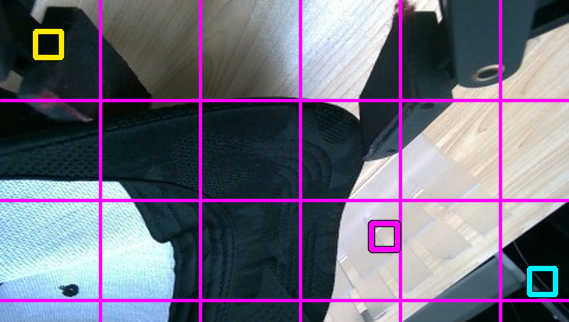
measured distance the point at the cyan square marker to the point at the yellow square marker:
79.5 inches.
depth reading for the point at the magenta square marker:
8.8 inches.
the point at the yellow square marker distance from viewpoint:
2.6 inches.
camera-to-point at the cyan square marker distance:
57.9 inches.
